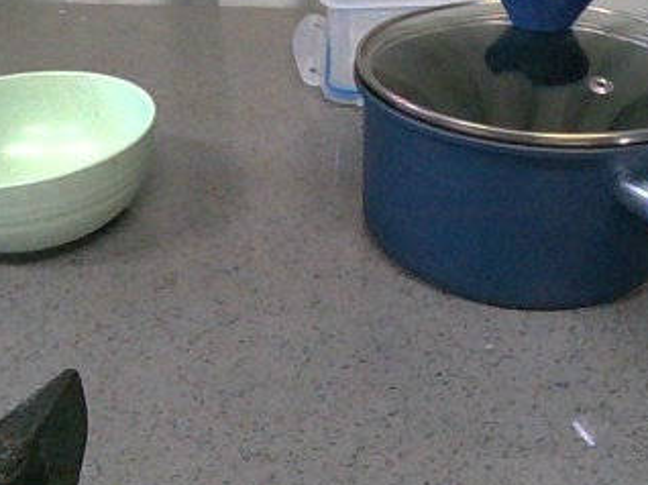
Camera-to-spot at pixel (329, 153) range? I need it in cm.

around 49.4 cm

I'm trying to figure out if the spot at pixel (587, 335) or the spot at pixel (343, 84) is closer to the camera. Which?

the spot at pixel (587, 335)

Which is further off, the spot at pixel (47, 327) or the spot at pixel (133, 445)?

the spot at pixel (47, 327)

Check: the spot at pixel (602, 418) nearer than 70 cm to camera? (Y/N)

Y

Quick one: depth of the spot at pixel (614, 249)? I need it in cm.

around 34.3 cm

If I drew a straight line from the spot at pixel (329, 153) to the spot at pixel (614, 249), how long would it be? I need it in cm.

around 20.1 cm

